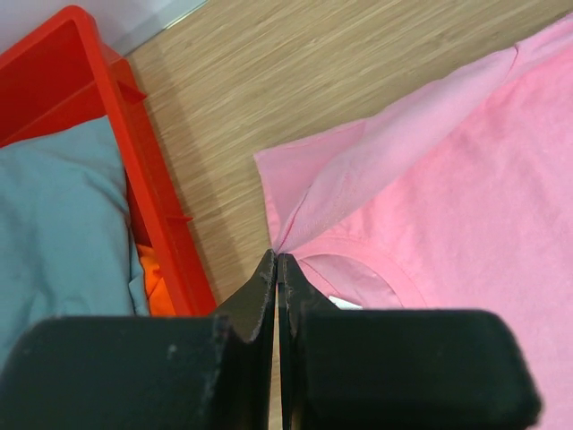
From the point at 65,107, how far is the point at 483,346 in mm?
493

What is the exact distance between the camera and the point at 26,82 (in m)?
0.370

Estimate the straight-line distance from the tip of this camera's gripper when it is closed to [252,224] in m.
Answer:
0.201

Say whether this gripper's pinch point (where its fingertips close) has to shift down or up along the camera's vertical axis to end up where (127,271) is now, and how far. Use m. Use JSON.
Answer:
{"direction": "down", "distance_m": 0.034}

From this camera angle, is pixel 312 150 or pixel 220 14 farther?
pixel 220 14

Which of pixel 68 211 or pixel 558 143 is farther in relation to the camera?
pixel 68 211

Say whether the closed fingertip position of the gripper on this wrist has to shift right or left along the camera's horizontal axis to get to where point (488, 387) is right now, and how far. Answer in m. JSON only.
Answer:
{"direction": "right", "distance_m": 0.021}

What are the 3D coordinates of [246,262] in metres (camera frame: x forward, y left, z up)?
(0.348, 0.040, -0.045)

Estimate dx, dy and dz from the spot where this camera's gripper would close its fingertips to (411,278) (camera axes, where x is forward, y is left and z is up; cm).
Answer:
(15.6, -11.1, -3.5)

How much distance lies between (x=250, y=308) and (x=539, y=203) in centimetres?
29.0

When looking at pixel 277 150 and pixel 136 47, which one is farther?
pixel 136 47

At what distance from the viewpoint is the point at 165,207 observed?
33.4cm

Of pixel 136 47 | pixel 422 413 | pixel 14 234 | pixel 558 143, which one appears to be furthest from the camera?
pixel 136 47

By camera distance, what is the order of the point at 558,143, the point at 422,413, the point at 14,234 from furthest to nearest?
the point at 14,234 > the point at 558,143 > the point at 422,413

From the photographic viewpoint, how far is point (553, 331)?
0.275 m

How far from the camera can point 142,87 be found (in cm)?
39.0

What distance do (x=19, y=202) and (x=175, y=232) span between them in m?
0.190

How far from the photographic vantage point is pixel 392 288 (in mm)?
309

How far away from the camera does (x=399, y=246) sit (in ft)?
1.014

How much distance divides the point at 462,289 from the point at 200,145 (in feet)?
0.932

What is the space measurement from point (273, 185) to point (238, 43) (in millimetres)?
155

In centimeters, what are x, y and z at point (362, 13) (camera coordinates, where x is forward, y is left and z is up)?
(32.6, -7.0, 19.0)

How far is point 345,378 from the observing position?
0.031 meters

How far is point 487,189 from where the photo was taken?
0.291 m

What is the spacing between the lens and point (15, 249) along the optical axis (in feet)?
1.160

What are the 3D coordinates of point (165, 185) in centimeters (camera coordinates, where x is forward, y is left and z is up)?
(35.5, 12.3, 3.1)

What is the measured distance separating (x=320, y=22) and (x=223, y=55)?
10.5 cm
